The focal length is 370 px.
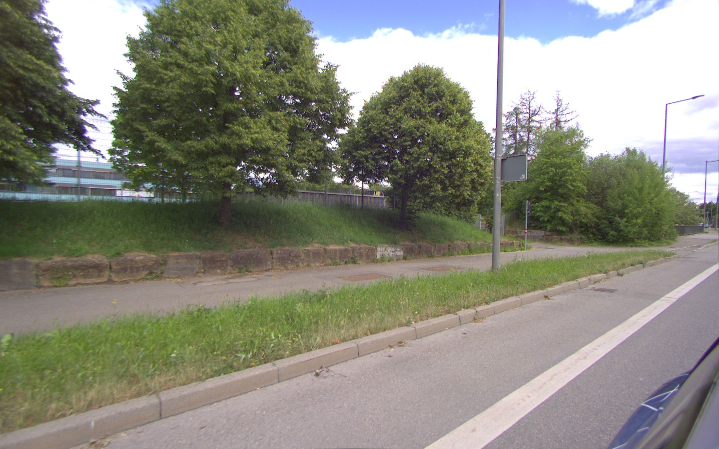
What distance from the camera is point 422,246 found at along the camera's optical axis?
56.1 feet

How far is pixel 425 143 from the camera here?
1722 cm

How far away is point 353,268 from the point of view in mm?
12826

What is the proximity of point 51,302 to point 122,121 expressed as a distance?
215 inches

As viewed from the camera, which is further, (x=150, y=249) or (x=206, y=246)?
(x=206, y=246)

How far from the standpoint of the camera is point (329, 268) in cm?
1276

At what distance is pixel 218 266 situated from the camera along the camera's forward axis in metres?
11.2

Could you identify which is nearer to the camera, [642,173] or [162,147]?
[162,147]

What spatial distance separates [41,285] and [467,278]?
964 cm

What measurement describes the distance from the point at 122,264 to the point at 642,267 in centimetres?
1567

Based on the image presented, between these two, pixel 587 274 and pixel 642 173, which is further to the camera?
pixel 642 173

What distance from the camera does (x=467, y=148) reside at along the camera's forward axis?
15286 mm

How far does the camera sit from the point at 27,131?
8977 millimetres

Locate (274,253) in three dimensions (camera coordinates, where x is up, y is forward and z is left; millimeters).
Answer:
(-1078, 12351, 2662)

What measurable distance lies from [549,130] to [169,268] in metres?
33.4

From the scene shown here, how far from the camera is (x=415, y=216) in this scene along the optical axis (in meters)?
18.3

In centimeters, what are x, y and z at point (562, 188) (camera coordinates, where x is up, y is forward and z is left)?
(222, 2735, -1530)

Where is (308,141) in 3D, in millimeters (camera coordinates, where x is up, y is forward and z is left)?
(2340, 11431, 1433)

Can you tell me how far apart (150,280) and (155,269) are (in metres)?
0.39

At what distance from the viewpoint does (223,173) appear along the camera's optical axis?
1015 cm

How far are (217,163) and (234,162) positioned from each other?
0.46 meters

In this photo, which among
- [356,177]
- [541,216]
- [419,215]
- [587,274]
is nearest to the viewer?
[587,274]

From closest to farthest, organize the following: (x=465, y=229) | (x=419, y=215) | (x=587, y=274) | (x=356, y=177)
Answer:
(x=587, y=274) < (x=356, y=177) < (x=419, y=215) < (x=465, y=229)
